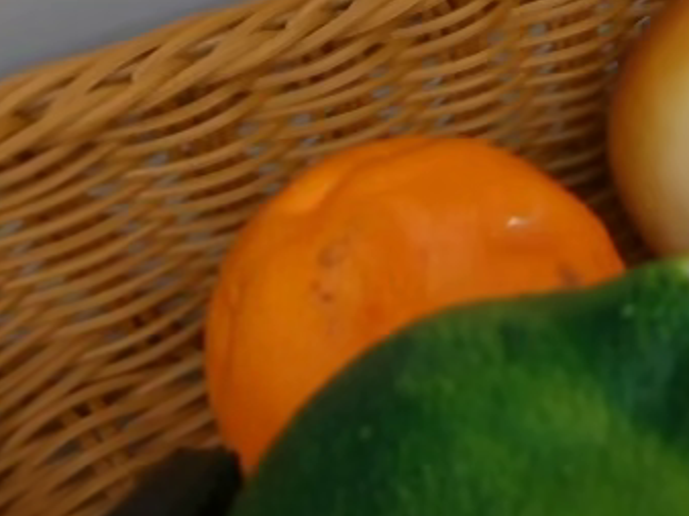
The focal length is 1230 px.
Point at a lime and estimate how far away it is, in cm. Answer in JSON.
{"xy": [602, 500], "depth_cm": 7.8}
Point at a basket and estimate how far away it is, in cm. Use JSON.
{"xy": [54, 194], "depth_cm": 20.3}
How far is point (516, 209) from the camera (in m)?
0.199
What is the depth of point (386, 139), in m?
0.211
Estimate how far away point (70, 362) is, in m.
0.224
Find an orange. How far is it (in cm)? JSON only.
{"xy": [388, 264], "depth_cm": 18.8}
